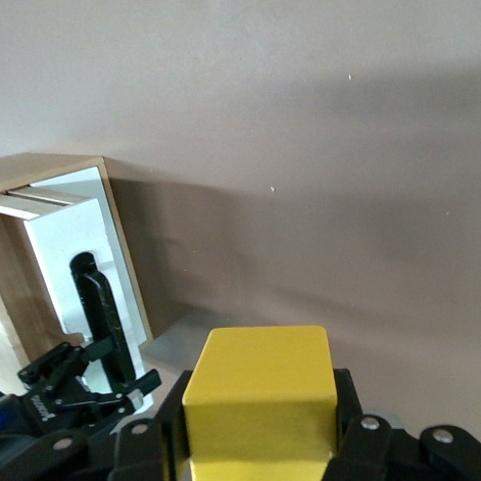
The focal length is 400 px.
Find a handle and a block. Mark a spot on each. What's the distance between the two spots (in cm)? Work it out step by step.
Handle: pixel (100, 315), depth ≈ 45.2 cm
Block: pixel (258, 391), depth ≈ 12.9 cm
Difference across the image ≈ 21.2 cm
Depth difference = 45.2 - 12.9 = 32.3 cm
Straight-line distance = sqrt(difference across the image^2 + depth difference^2) = sqrt(21.2^2 + 32.3^2) = 38.6 cm
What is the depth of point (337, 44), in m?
0.356
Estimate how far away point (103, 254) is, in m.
0.464
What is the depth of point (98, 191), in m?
0.604
